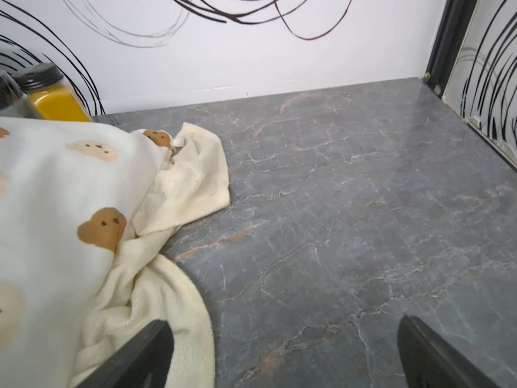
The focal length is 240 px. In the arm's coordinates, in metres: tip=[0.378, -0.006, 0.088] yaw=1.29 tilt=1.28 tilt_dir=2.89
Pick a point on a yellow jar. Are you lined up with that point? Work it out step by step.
Yellow jar: pixel (42, 80)
Spot straight below the gripper: (298, 382)
Error right in the picture ≈ -0.283 m
Error up in the picture ≈ 0.250 m
Picture right, in the arm's axes = (cos(yaw), sin(yaw)) = (cos(1.29), sin(1.29)) = (0.277, 0.961)
Picture up, in the arm's axes = (-sin(yaw), cos(yaw)) = (-0.961, 0.277)
Move = error right · picture right + error up · picture up = -0.283 · (0.277, 0.961) + 0.250 · (-0.961, 0.277) = (-0.319, -0.203) m
Goal = tip + move = (0.378, -0.006) + (-0.319, -0.203) = (0.059, -0.209) m
Length of the move = √((-0.319)² + (-0.203)²) = 0.378 m
Lined up (within 0.02 m)? 0.378 ≥ 0.02, so no
